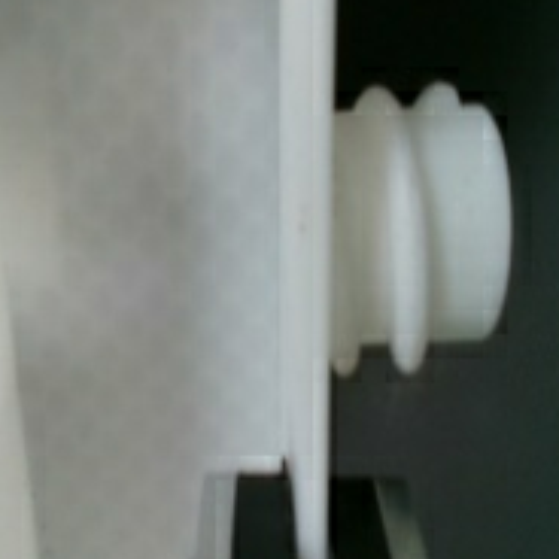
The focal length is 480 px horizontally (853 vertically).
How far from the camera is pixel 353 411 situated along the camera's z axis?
0.380 feet

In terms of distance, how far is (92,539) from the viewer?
0.388 feet

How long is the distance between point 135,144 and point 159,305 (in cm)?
2.1

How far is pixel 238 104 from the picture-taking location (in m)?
0.105

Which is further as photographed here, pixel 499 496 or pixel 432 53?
pixel 499 496

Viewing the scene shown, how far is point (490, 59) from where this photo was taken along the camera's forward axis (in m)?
0.101

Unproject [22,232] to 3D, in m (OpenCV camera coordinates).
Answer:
(-0.058, -0.006, 0.107)

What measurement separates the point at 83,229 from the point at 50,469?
3.5 cm

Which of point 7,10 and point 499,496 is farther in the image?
point 499,496

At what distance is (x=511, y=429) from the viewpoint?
0.391ft

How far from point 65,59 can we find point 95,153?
13 millimetres

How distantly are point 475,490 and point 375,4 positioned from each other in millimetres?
72

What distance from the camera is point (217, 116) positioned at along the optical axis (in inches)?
4.16

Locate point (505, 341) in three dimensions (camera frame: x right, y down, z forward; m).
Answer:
(0.053, 0.008, 0.115)

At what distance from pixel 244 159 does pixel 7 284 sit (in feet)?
0.184

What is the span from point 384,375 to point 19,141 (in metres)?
0.087

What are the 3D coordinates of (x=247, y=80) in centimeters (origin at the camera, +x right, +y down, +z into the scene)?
(-0.7, -2.5, 10.4)

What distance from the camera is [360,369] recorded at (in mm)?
114

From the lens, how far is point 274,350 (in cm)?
11.7

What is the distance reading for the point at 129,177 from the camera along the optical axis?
0.106m
